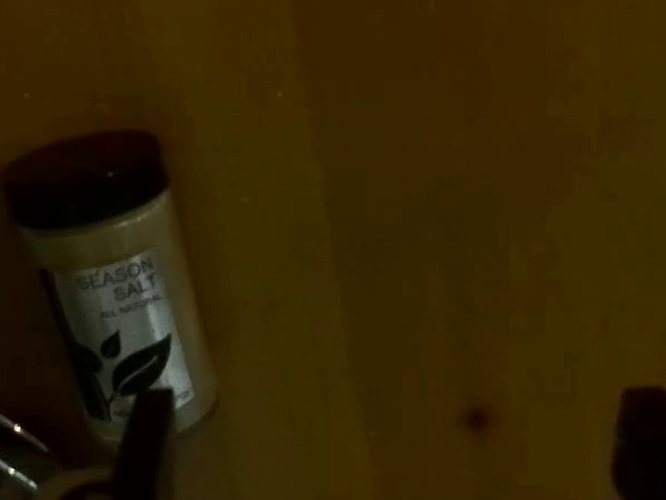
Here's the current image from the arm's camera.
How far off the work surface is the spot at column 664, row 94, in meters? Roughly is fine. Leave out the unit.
0.00

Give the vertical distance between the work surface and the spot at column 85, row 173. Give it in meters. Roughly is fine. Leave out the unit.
0.03

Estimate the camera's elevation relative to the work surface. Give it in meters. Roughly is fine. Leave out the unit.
0.24

